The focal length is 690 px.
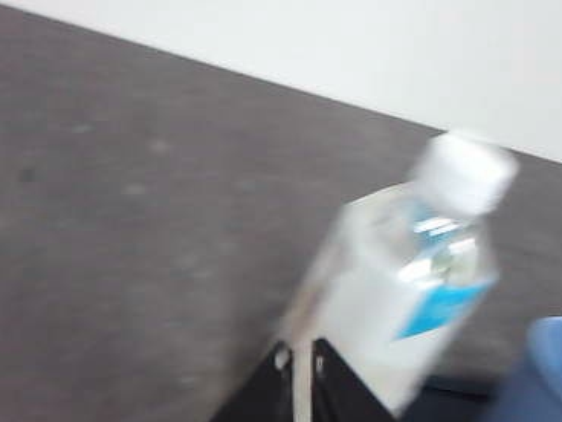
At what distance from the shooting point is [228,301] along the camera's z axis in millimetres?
466

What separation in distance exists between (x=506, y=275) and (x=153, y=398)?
1.220 feet

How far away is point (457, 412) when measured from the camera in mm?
460

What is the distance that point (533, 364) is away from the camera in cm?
35.3

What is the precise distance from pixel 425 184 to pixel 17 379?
23.8cm

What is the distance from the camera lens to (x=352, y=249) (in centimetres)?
26.3

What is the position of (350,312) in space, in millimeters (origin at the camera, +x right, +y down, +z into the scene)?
(27, 39, 267)

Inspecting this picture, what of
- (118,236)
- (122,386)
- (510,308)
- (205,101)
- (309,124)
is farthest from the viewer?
(309,124)

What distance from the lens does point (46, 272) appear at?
1.407ft

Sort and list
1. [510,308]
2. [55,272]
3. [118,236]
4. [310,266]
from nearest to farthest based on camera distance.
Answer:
[55,272]
[118,236]
[310,266]
[510,308]

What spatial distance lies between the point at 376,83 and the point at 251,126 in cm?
20.1

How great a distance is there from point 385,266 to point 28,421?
0.672 ft

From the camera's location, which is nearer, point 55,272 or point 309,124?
point 55,272

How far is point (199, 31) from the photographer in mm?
738

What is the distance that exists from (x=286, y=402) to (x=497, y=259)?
1.909ft

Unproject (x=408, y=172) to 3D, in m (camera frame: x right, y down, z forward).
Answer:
(0.134, -0.041, 0.725)

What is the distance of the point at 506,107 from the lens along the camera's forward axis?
85.5 centimetres

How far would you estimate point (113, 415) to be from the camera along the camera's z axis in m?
0.367

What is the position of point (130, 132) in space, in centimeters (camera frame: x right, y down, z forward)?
(-12.8, -6.7, 59.3)

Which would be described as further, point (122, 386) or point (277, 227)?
point (277, 227)

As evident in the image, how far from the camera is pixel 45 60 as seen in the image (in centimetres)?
63.9

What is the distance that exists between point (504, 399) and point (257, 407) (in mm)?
315
